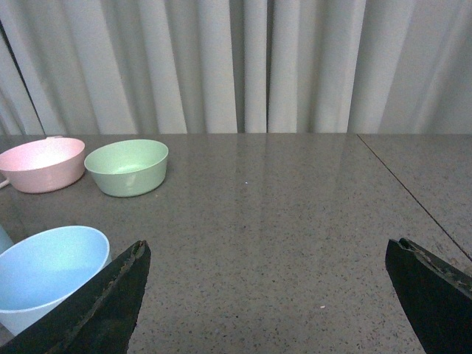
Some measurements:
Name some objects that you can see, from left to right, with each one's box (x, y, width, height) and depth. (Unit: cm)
- white curtain: [0, 0, 472, 135], 57.6 cm
- light blue cup: [0, 226, 111, 110], 22.8 cm
- pink cup: [0, 136, 85, 57], 47.8 cm
- light green bowl: [84, 139, 84, 58], 47.9 cm

